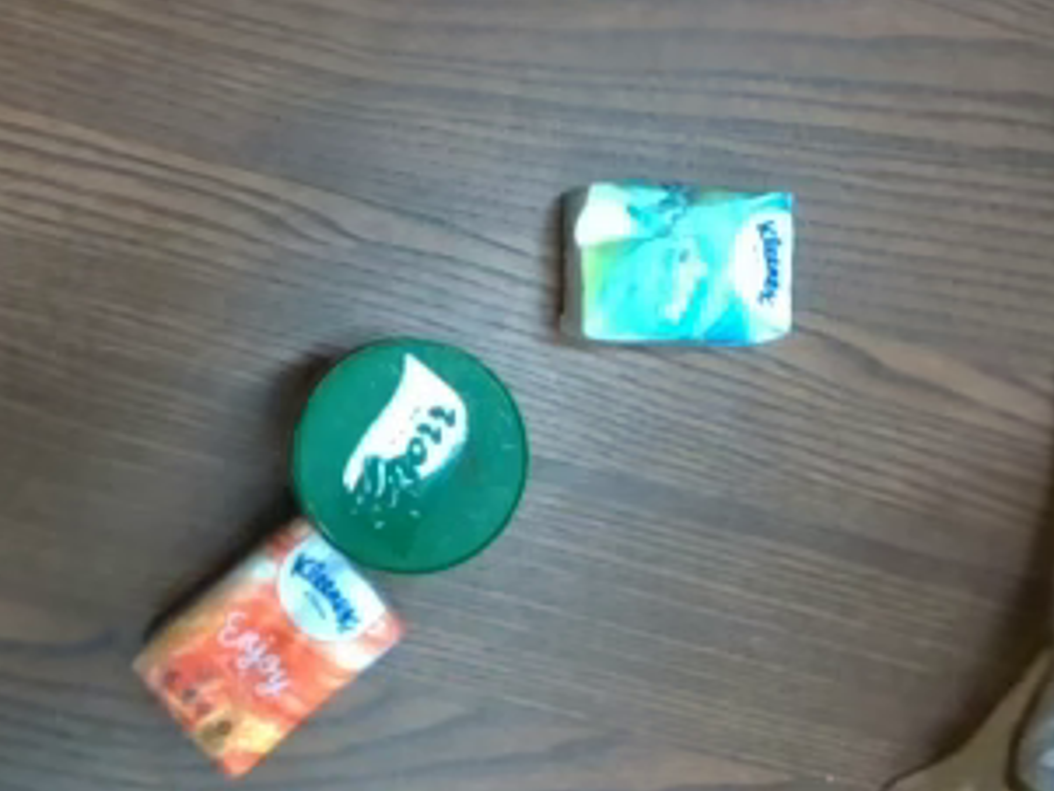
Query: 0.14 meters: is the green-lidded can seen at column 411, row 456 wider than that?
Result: no
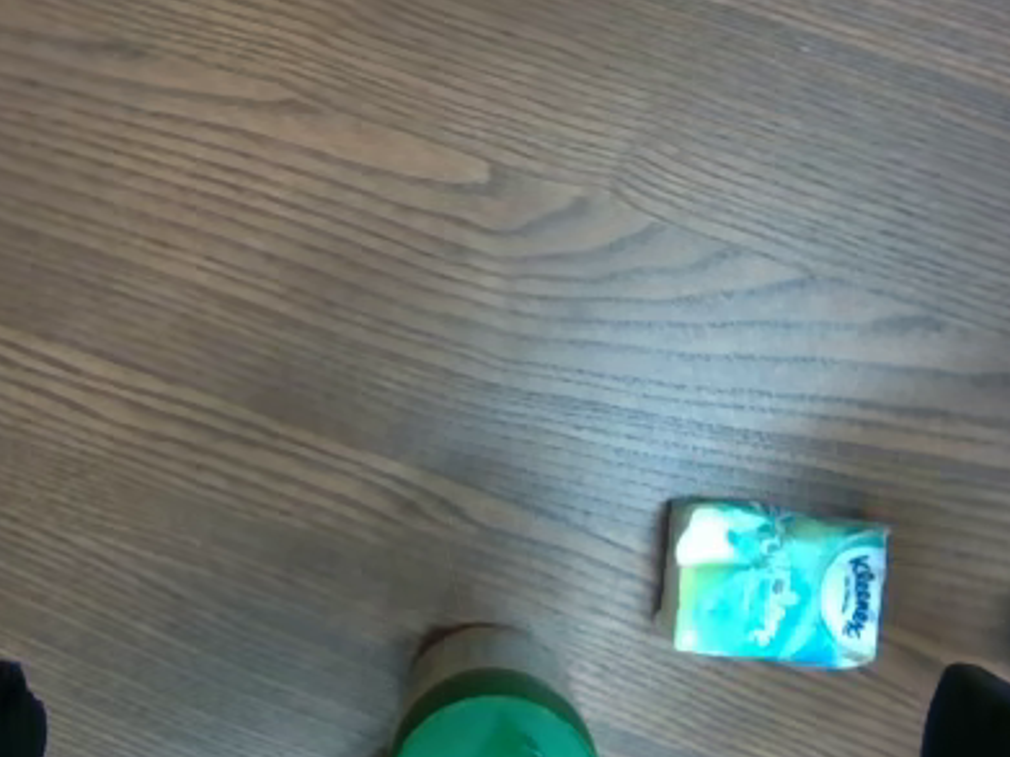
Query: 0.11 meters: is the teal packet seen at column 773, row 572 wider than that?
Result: no
